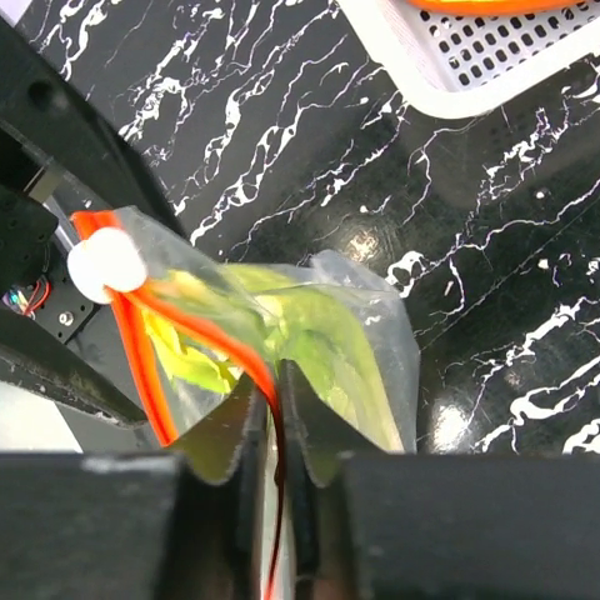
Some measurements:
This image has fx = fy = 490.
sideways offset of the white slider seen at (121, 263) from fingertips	3.5 centimeters to the left.
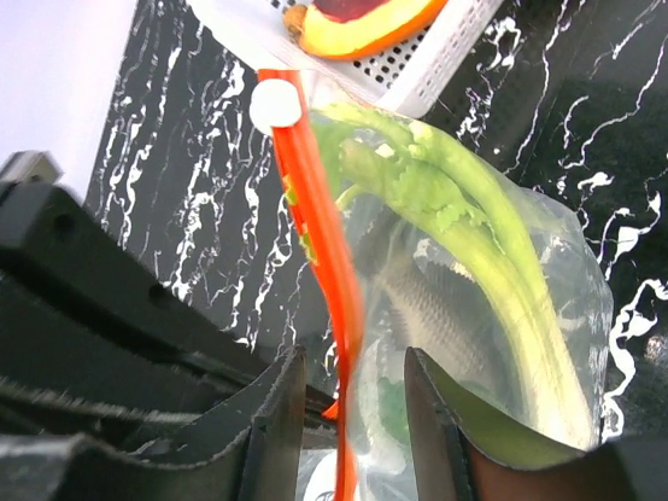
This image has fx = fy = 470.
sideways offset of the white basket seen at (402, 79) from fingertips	3.1 centimeters to the right.
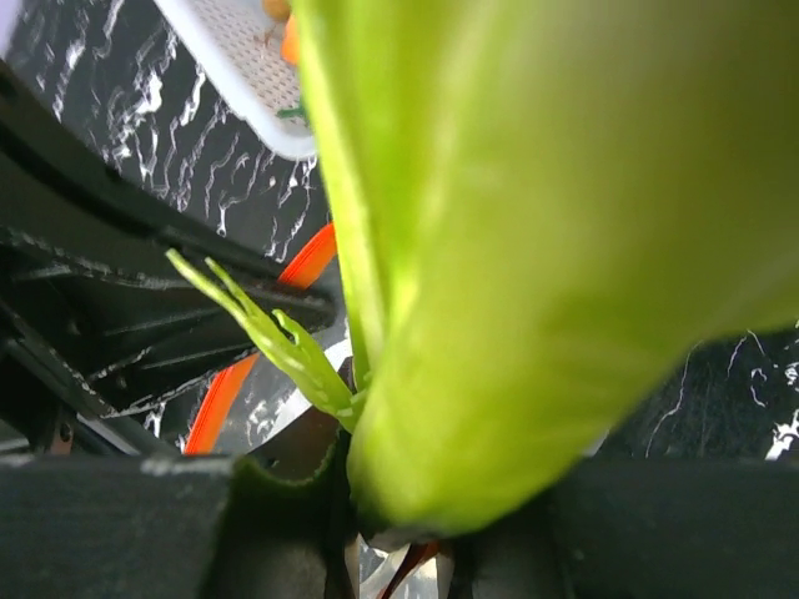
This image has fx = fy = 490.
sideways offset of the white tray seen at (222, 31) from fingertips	13.1 centimeters to the left.
